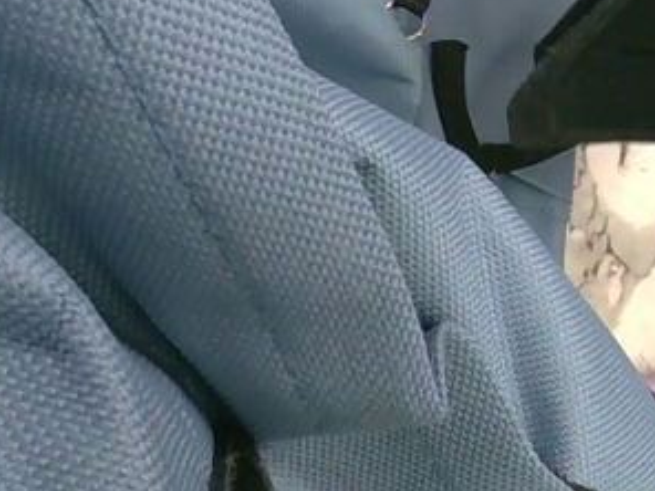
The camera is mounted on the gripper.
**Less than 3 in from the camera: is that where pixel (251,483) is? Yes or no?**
no

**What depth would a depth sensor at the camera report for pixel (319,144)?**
3.7 in

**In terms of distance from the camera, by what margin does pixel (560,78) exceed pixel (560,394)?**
4.1 in

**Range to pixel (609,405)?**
6.2 in

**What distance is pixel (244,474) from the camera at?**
4.6 in

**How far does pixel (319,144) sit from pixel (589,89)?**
6.7 in

